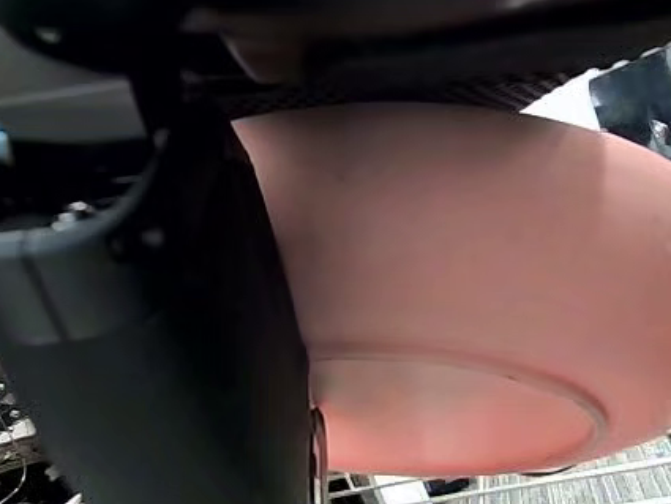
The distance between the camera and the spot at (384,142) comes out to 3.3 inches.
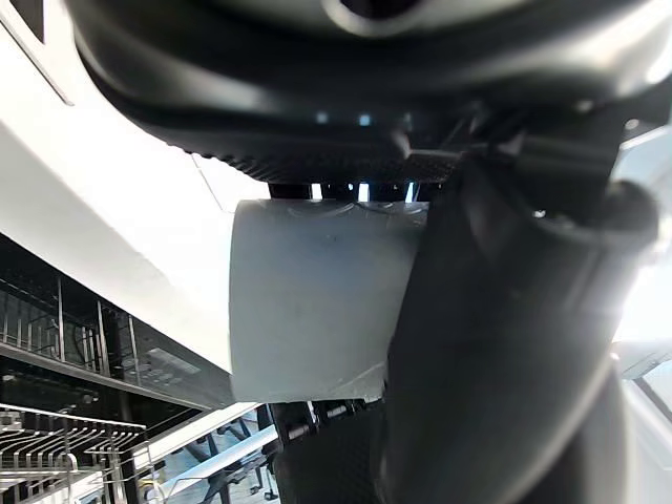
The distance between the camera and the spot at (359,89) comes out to 1.7 inches.
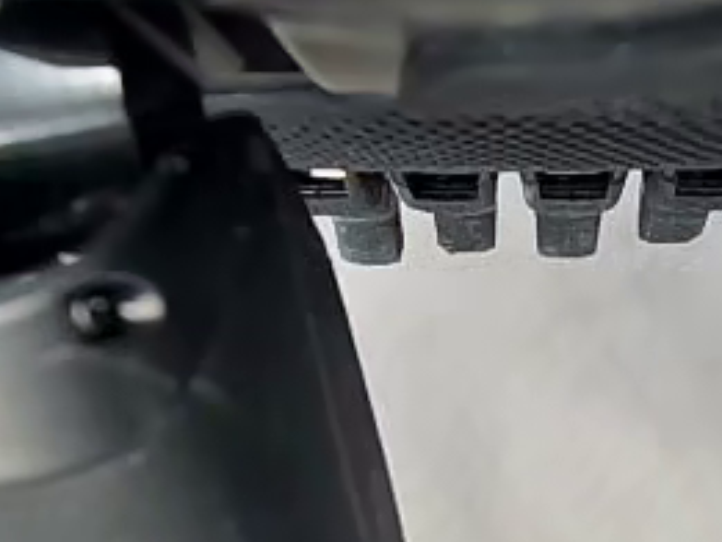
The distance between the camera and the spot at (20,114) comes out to 2.2 inches.
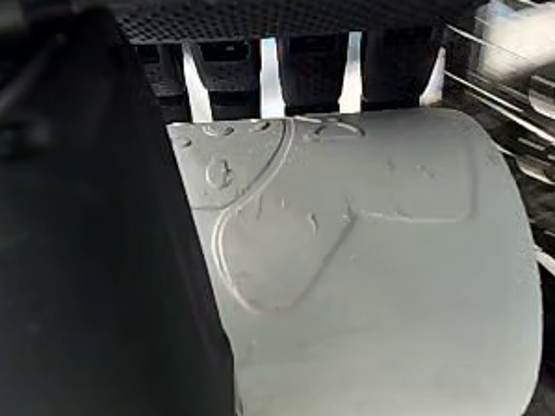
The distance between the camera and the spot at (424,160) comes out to 4.1 inches.
